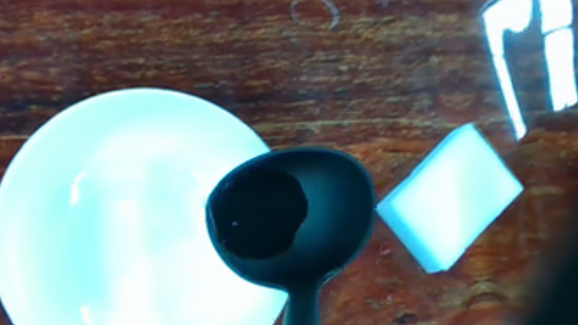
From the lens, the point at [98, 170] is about 21 in away.
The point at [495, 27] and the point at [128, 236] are 14 in apart.
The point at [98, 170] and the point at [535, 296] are 15 in apart.
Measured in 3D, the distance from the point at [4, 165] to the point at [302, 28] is 10 in.
